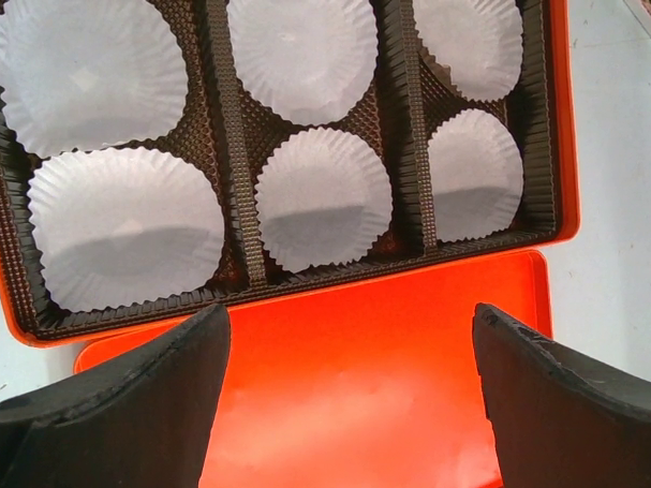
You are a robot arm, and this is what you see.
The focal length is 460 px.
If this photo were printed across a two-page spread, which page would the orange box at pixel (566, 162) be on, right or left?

Right

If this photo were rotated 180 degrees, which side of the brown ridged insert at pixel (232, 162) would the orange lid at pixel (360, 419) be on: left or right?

Left

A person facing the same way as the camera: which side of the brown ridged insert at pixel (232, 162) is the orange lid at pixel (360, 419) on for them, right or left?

Right

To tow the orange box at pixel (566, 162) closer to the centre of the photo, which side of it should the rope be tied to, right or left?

Left

